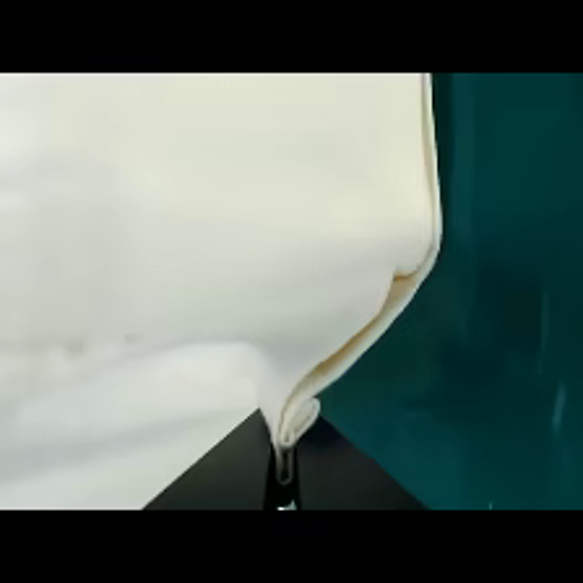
The surface at [308, 482] is at a depth of 12.5 cm.
From the lens, the surface at [245, 456] is about 12.7 cm away.
A string stretched from the surface at [264, 485] to the surface at [193, 477] would measure 1.4 cm.
Comparing the surface at [264, 485] with the surface at [316, 441], the object at greater depth is the surface at [316, 441].
Measured from the camera, the surface at [329, 480] is 11.9 cm away.
The photo places the surface at [193, 477] at a depth of 11.6 cm.
The vector from the surface at [245, 456] to the surface at [329, 480] has a length of 1.9 cm.
